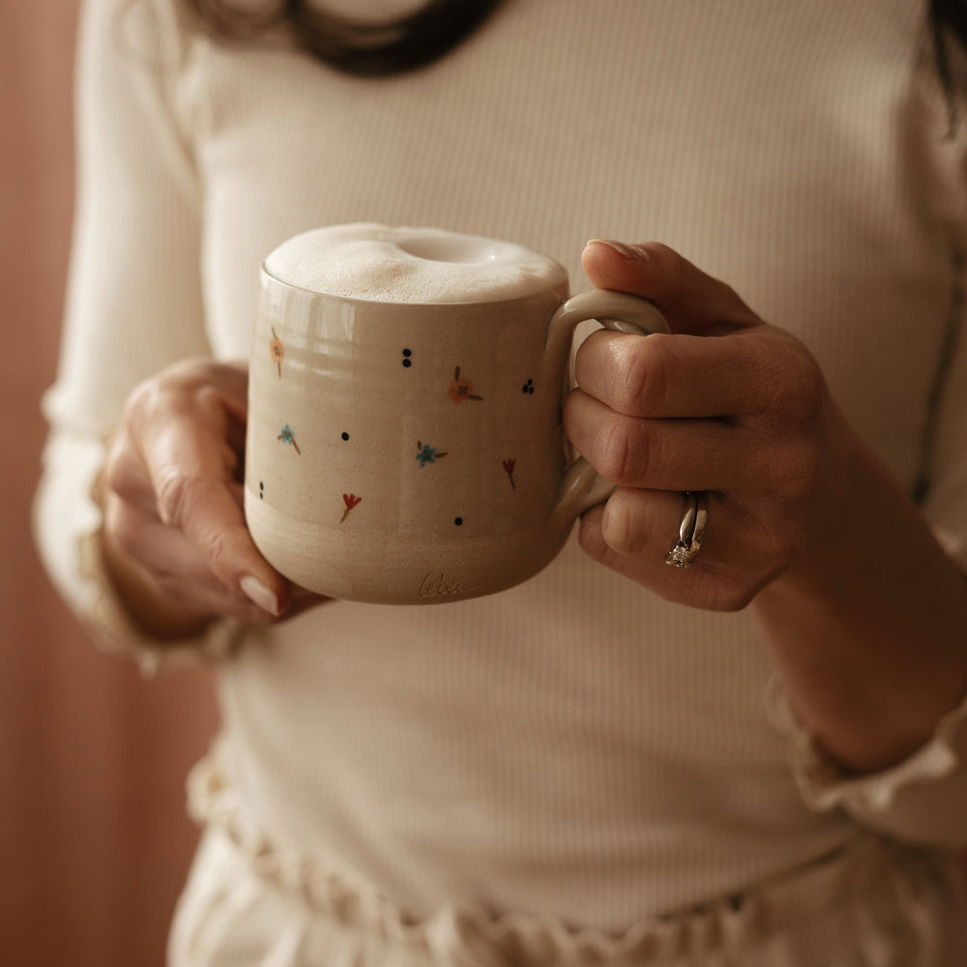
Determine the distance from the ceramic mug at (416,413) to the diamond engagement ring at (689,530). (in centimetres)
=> Roughly 7.8 cm.
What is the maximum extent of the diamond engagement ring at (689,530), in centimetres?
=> Roughly 2.1 cm at its longest.
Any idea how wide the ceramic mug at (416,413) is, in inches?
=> Somewhere near 3.9 in.
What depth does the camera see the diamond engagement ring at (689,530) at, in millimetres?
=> Approximately 410 mm.
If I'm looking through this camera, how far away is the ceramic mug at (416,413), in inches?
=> The depth is 15.9 in.
